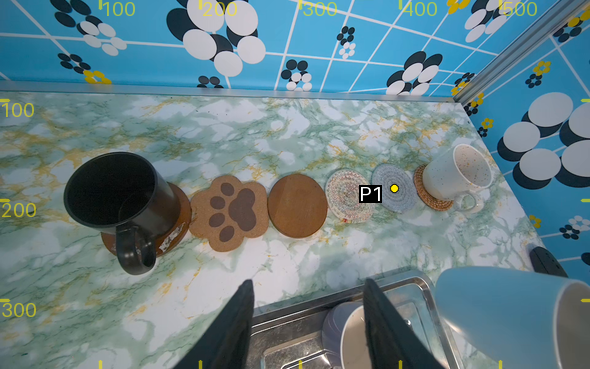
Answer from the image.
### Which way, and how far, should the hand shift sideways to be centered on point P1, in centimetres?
19.2 centimeters right

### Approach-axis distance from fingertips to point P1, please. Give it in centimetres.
32.1 centimeters

